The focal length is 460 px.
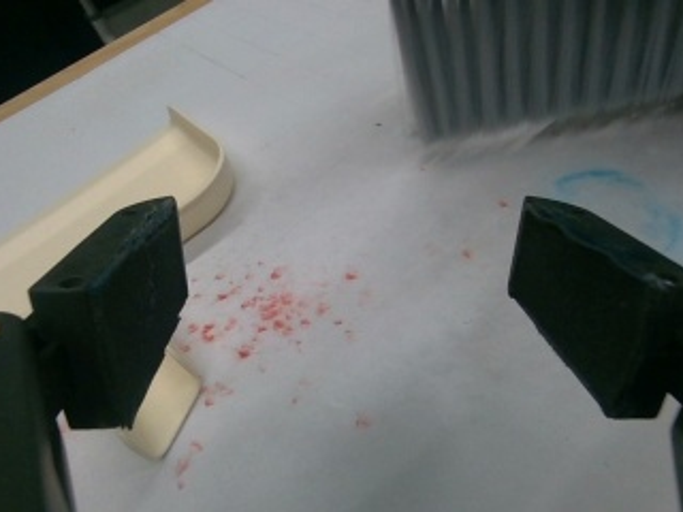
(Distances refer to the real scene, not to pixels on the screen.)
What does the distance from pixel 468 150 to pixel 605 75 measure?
0.060 m

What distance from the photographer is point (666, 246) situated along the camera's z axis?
164 millimetres

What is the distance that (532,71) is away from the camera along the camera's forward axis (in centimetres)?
19.0

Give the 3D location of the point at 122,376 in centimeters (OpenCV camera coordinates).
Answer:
(-3.6, 2.0, 7.6)

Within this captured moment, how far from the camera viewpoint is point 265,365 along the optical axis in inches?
6.64

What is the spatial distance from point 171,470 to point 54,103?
13.03 inches

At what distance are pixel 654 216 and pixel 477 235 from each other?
6.2 cm

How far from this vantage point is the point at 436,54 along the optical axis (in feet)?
0.608

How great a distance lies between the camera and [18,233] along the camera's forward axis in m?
0.251

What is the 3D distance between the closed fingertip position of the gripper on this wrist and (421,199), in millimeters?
104

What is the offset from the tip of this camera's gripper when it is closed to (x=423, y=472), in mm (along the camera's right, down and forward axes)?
(23, 68, 28)

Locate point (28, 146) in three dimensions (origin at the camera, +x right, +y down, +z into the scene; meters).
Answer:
(-0.224, -0.079, 0.321)

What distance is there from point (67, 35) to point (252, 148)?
5.056ft

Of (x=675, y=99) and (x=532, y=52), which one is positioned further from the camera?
(x=675, y=99)

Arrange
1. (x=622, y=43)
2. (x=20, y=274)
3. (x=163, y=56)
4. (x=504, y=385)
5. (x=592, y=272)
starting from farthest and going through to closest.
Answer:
(x=163, y=56) > (x=20, y=274) > (x=622, y=43) > (x=504, y=385) > (x=592, y=272)

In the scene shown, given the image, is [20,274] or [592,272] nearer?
[592,272]

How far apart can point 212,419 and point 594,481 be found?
0.118 meters

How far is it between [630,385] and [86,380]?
0.087m

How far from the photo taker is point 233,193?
0.773 ft

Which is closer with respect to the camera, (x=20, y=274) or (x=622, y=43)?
(x=622, y=43)

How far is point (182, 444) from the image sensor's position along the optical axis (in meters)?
0.156

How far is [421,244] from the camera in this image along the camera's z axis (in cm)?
18.8

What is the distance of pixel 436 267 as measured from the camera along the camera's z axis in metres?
0.180

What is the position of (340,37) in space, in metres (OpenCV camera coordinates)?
(-0.001, -0.149, 0.315)

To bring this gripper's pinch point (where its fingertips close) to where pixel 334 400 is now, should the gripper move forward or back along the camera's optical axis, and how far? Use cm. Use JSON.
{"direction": "forward", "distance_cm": 4.7}

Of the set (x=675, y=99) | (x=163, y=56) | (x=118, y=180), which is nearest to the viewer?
(x=675, y=99)

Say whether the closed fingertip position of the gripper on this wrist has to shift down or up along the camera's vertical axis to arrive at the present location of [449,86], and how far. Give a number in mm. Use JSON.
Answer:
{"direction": "up", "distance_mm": 67}
